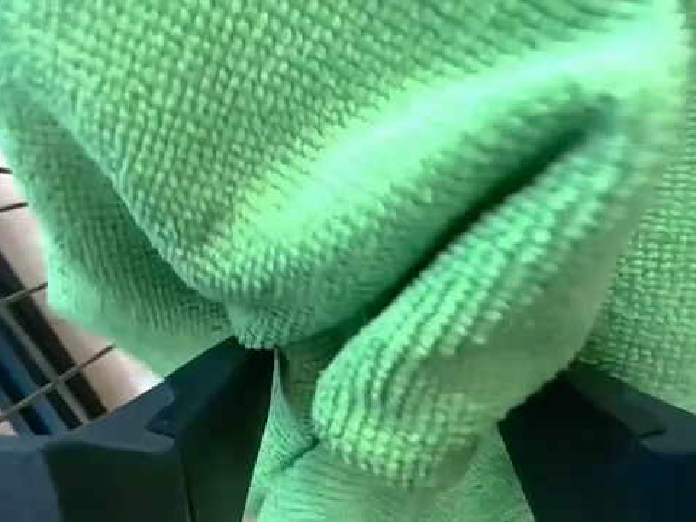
> By how much does the camera's distance to the spot at pixel column 142, row 293 exceed its distance to the spot at pixel column 396, row 219, in centimeters?
The spot at pixel column 142, row 293 is farther from the camera than the spot at pixel column 396, row 219 by 3.2cm.
> how far the spot at pixel column 396, row 150 from the spot at pixel column 396, row 219
(in centimeters)
distance from the spot at pixel column 396, row 150 to the spot at pixel column 396, row 219 is roughly 0.9cm
> What's the depth of the spot at pixel column 451, row 110 in this frame, in centimeters?
The depth of the spot at pixel column 451, row 110 is 6.0cm.
> What distance separates the spot at pixel column 624, row 302 from the camera, in centimeters?
The camera is separated from the spot at pixel column 624, row 302 by 7.9cm.
> Please give distance of the spot at pixel column 142, row 293 from the spot at pixel column 208, row 195. (in centimeters)
The spot at pixel column 142, row 293 and the spot at pixel column 208, row 195 are 3.5cm apart.
